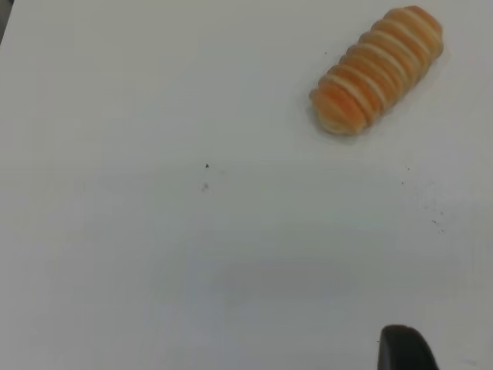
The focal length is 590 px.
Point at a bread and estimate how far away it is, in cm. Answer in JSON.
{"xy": [393, 54], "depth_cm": 50.7}
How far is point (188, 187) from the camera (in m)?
0.502
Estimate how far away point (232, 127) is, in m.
0.527
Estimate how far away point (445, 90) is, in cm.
53.7
